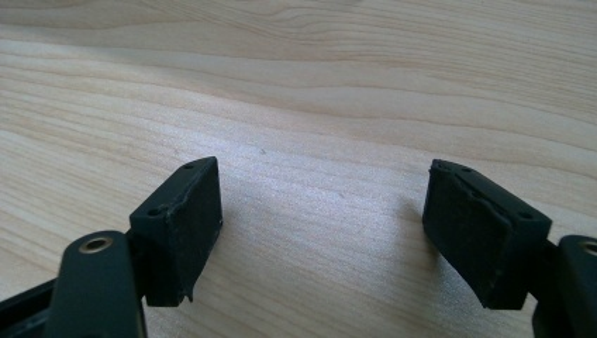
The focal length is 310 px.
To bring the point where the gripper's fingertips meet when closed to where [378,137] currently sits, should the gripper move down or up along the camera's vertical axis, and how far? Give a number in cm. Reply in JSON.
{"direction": "up", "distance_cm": 1.9}

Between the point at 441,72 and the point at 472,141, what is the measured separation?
0.123ft

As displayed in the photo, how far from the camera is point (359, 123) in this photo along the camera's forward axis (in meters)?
0.12

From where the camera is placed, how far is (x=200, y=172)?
79mm

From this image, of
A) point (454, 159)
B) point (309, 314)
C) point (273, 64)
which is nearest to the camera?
point (309, 314)

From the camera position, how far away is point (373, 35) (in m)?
0.15

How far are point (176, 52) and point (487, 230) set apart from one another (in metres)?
0.14

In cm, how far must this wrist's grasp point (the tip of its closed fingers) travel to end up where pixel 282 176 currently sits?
1.5

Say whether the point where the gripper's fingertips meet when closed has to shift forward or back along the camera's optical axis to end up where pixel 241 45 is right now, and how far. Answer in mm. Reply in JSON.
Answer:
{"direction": "forward", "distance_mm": 33}

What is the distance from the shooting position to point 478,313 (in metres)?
0.09

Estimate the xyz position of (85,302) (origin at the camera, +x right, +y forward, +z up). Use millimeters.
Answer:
(-33, 47, -20)

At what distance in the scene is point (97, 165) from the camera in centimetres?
11.4

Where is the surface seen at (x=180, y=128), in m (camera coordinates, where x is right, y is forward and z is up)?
(-0.047, 0.122, 0.016)

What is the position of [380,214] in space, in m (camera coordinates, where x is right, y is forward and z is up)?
(0.029, 0.106, -0.016)

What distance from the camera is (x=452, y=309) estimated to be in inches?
3.63

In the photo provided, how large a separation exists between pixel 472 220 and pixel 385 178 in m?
0.04

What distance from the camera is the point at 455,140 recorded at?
0.12 metres

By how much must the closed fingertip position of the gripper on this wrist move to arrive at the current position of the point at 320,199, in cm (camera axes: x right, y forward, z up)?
(-0.1, -0.4, -0.4)

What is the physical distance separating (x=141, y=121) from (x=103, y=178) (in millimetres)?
27

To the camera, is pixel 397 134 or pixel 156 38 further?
pixel 156 38

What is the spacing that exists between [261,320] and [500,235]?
0.07 metres

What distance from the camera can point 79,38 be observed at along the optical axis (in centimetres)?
14.7

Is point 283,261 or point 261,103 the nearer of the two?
point 283,261

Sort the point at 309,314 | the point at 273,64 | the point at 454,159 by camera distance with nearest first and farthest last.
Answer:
the point at 309,314
the point at 454,159
the point at 273,64

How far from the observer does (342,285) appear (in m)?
0.10

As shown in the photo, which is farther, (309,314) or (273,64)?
(273,64)

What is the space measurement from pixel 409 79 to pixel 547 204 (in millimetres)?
72
